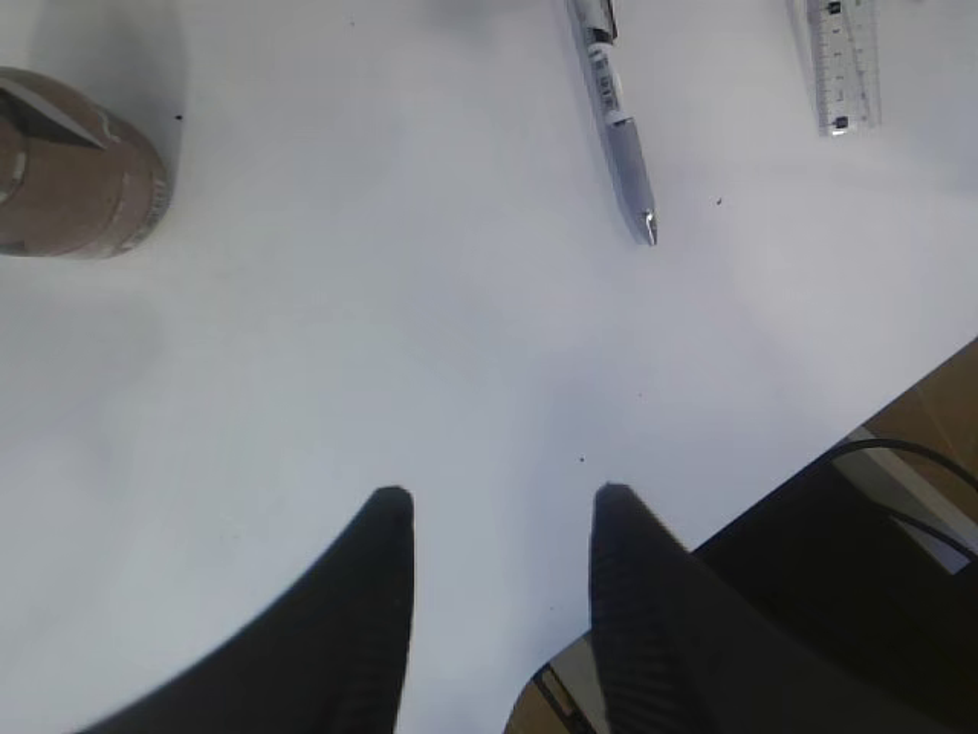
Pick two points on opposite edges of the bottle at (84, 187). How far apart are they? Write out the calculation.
True size ≈ 5.5 cm
Endpoints: (84, 97), (84, 257)
Size in the image = 257 − 97 = 160 px
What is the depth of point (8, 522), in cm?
31.7
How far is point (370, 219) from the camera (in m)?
0.32
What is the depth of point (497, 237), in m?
0.33
